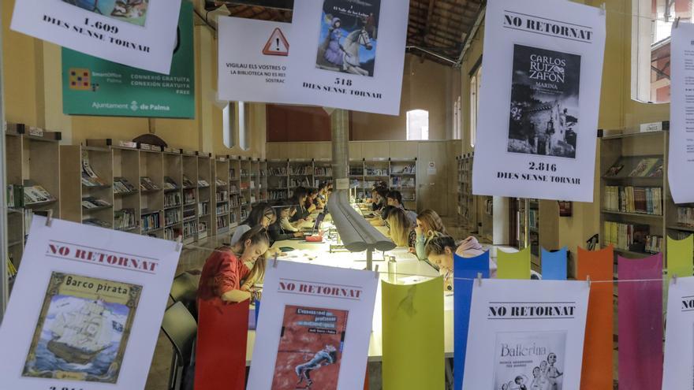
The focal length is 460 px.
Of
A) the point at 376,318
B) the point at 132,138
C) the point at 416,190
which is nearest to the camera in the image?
the point at 376,318

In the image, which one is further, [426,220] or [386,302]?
[426,220]

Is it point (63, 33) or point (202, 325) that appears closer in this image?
point (63, 33)

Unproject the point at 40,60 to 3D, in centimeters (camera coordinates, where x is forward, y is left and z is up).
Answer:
(527, 350, 154)

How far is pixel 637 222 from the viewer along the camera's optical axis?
18.6ft

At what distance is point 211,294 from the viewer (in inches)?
49.3

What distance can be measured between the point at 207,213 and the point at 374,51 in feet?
35.1

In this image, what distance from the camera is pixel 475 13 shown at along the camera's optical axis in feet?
9.59

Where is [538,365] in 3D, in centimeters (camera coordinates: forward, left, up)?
(112, -46, -41)

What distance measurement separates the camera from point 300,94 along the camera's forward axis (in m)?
1.08

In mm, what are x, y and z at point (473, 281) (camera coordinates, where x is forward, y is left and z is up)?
(1103, -302, -207)

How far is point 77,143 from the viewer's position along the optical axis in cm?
679

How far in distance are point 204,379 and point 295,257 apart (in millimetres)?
2965

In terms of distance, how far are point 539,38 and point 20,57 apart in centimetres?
594

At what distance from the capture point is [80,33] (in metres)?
0.92

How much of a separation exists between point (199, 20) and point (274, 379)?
43.9 inches

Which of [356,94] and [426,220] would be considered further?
[426,220]

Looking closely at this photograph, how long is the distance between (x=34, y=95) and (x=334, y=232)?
411cm

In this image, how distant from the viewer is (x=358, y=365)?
3.51ft

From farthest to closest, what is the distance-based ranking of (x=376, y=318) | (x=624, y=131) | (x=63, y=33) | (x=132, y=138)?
1. (x=132, y=138)
2. (x=624, y=131)
3. (x=376, y=318)
4. (x=63, y=33)

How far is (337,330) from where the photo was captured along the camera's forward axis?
3.49 feet

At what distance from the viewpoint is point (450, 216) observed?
34.5 ft

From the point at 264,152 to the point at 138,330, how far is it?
546 inches
